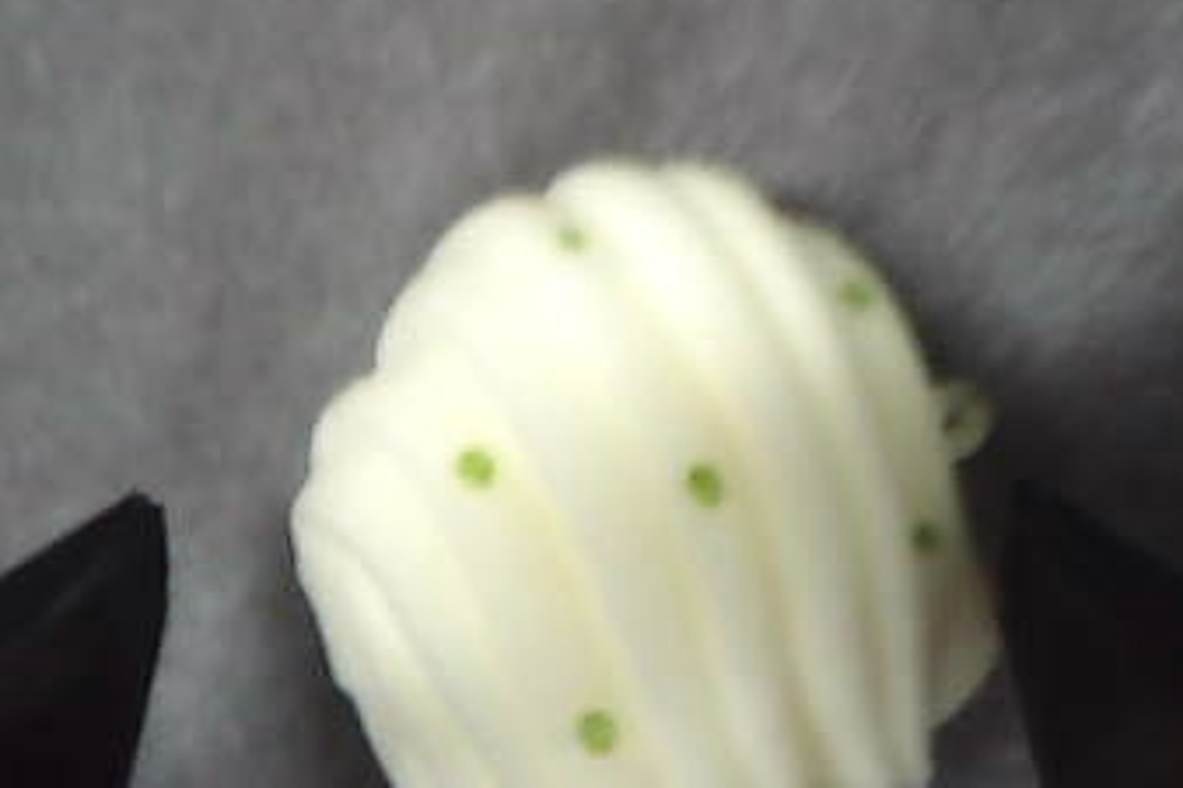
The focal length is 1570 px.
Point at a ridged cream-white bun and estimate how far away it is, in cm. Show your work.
Position in the image: (642, 523)
Endpoints: (374, 365), (935, 728)
Span in the image = √((935 − 374)² + (728 − 365)²) = 668 px
True span ≈ 5.0 cm
Depth = focal length × true span / span in the image = 1570 × 5.0 / 668 = 11.8 cm
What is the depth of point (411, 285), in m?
0.130
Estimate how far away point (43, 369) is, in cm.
13.8
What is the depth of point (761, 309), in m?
0.115
